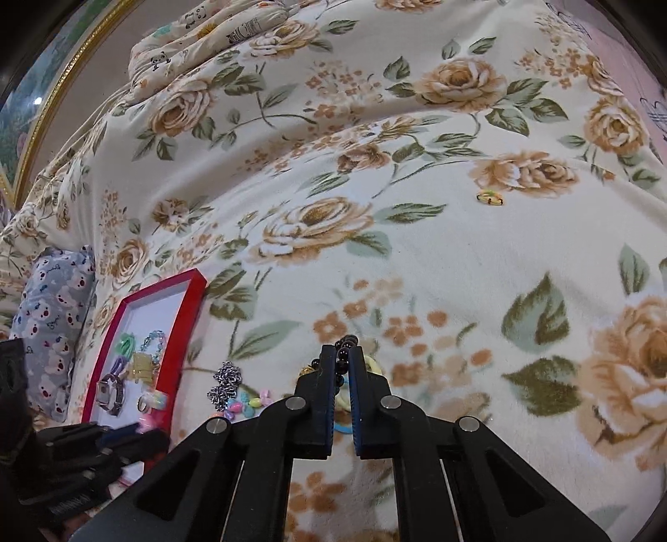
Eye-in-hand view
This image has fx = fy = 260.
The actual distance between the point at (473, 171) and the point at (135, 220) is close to 70.2 centimeters.
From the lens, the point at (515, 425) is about 10.1 centimeters away.
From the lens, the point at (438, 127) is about 35.3 centimeters away.
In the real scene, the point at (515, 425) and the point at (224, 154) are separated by 58.4 centimeters, point to point.
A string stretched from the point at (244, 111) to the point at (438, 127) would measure 37.1 centimeters.
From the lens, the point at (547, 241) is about 16.5 centimeters away.
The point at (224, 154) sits 43.7 centimeters from the camera.
